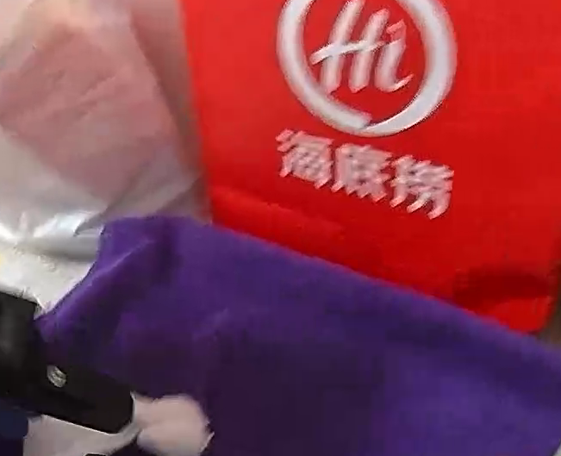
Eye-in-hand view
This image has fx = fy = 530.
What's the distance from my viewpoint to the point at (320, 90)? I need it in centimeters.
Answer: 25.9 cm
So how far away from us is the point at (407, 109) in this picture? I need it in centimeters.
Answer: 23.9 cm
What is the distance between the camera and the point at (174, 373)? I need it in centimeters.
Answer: 27.2 cm
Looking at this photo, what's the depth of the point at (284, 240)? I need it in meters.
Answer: 0.328 m
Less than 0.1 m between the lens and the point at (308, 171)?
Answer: no
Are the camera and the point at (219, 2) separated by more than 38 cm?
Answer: no
